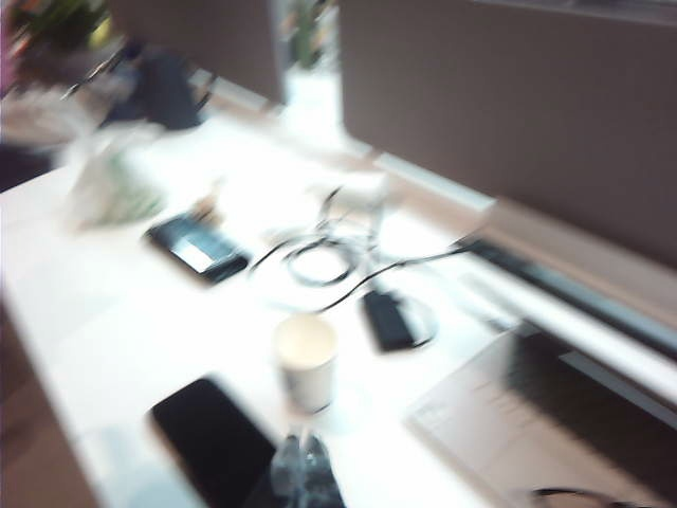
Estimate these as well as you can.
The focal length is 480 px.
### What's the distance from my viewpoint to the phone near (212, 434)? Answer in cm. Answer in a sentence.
The camera is 48.0 cm from the phone near (212, 434).

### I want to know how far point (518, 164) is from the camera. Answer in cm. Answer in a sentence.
The camera is 75.5 cm from point (518, 164).

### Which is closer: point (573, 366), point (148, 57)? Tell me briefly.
Should be point (573, 366).

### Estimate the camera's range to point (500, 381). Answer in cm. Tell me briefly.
Depth: 53.5 cm.

